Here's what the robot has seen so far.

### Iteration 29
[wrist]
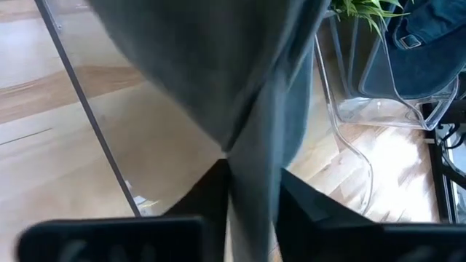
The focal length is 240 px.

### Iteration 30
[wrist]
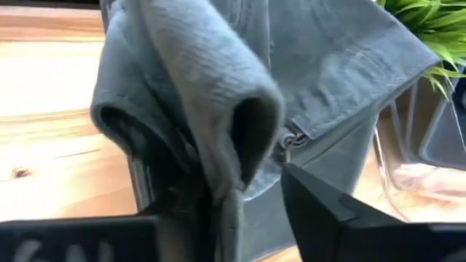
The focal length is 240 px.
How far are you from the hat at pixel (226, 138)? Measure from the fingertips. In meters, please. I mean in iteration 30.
0.044 meters.
